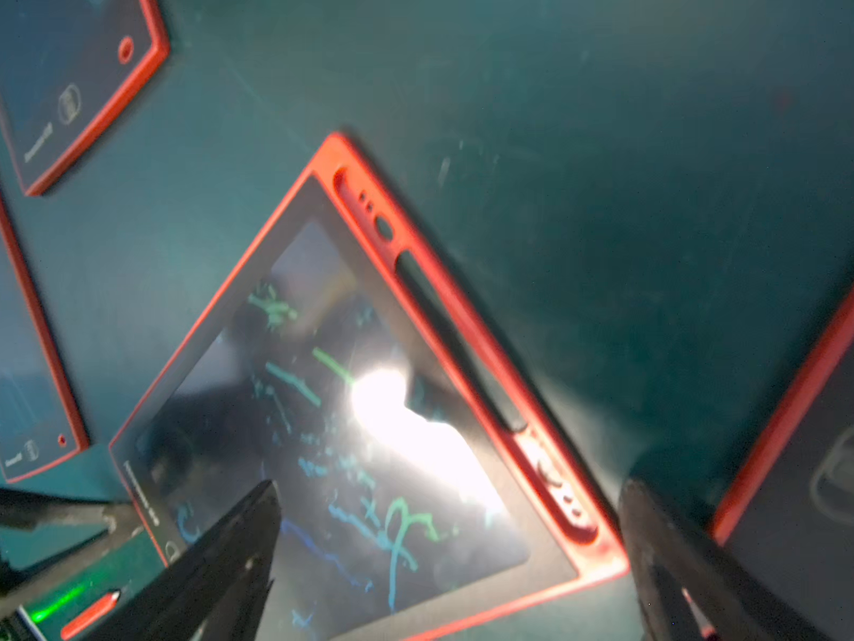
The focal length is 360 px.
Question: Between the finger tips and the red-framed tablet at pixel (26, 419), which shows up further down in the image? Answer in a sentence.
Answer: The finger tips are further down in the image.

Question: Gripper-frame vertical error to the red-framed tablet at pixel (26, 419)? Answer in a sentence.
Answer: For the arm to point straight at the red-framed tablet at pixel (26, 419), its up/down shift in gripper coordinates is 89 millimeters down.

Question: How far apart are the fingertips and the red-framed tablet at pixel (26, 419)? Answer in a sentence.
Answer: The distance from the fingertips to the red-framed tablet at pixel (26, 419) is 330 millimeters.

